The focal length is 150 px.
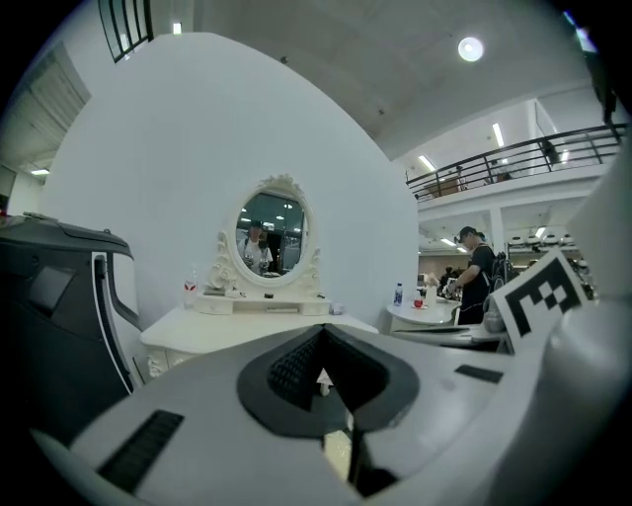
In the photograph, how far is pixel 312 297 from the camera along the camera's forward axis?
942 mm

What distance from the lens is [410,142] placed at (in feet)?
9.84

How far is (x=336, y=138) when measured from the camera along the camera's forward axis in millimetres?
1115

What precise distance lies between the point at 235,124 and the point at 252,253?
0.86m

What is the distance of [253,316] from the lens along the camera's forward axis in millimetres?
692

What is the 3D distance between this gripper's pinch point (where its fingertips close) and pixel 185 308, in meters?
0.84

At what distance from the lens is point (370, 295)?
4.134 feet

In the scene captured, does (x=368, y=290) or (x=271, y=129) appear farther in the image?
(x=368, y=290)

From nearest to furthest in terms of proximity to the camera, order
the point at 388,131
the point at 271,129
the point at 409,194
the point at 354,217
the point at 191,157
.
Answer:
the point at 191,157 → the point at 271,129 → the point at 354,217 → the point at 409,194 → the point at 388,131

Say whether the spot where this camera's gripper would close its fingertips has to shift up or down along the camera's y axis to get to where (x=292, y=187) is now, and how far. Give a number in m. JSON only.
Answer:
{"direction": "up", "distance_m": 0.482}

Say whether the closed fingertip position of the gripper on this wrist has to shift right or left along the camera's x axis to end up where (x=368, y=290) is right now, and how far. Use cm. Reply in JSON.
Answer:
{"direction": "right", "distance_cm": 44.0}

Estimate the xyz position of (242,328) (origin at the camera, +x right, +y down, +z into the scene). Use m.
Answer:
(-0.320, 0.324, 0.557)

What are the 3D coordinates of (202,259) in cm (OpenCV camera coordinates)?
(-60.8, 3.6, 67.7)

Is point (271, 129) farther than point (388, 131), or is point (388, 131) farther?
point (388, 131)

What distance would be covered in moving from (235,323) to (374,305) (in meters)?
1.15

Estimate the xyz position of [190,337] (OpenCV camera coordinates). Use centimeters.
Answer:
(-44.8, 29.9, 38.7)

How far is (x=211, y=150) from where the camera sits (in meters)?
0.67

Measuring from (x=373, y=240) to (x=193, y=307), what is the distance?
54.20 inches

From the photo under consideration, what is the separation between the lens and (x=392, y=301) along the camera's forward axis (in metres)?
1.41

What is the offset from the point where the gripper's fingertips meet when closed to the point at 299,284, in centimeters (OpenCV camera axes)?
(-12.5, 15.2, 84.6)

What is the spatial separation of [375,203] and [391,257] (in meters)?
0.57

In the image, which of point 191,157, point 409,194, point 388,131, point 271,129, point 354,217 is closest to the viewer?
point 191,157

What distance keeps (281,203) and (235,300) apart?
0.66m

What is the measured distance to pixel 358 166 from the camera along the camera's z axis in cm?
124.0

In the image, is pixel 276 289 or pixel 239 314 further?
pixel 276 289

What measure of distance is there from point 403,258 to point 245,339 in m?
1.65

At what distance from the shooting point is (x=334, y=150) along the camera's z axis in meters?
1.10
